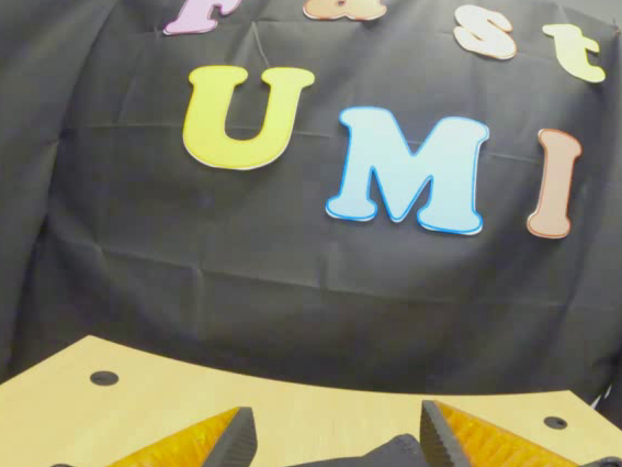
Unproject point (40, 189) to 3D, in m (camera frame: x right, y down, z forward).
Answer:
(-1.036, -0.203, 1.034)

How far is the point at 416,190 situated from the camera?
80.5cm

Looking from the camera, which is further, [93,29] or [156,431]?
[93,29]

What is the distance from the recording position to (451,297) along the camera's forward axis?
2.608 feet

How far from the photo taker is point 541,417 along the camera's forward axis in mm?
502

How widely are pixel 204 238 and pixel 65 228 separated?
24.43 inches

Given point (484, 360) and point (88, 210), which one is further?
point (88, 210)

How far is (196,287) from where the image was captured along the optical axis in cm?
91.4

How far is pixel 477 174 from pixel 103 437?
99.0 cm

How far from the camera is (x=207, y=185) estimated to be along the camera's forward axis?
36.06 inches

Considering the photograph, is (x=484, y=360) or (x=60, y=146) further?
(x=60, y=146)

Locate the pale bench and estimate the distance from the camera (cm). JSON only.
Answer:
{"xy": [338, 408], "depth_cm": 60.3}

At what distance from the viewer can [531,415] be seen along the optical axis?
1.677ft

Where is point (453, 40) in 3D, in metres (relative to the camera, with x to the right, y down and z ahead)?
(0.401, -0.651, 0.821)

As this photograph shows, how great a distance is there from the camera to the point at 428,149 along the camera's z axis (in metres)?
0.802

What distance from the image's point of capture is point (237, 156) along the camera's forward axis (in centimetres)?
88.6

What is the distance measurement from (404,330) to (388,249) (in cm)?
23.3

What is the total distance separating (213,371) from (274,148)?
0.623 m
